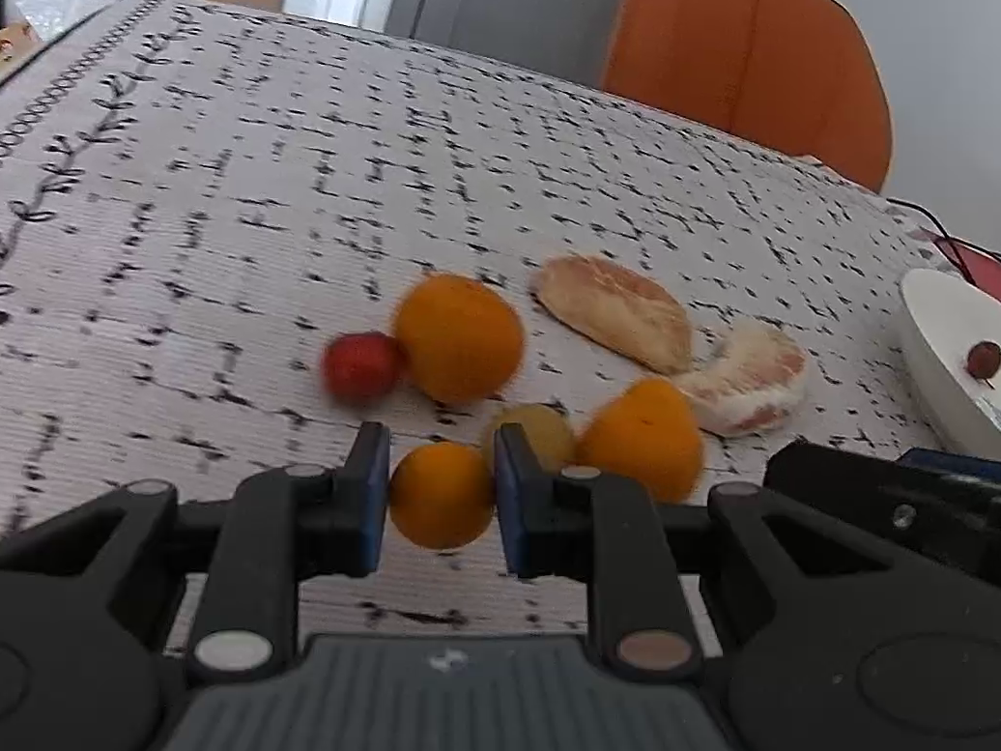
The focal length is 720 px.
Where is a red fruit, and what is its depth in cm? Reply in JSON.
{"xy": [361, 367], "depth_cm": 20.1}
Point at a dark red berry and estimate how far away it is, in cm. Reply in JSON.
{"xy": [985, 359], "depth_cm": 33.8}
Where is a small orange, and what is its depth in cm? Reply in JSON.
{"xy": [443, 495], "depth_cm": 12.9}
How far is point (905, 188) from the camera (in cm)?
111.7
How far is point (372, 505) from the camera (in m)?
0.104
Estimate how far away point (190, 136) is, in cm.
31.1
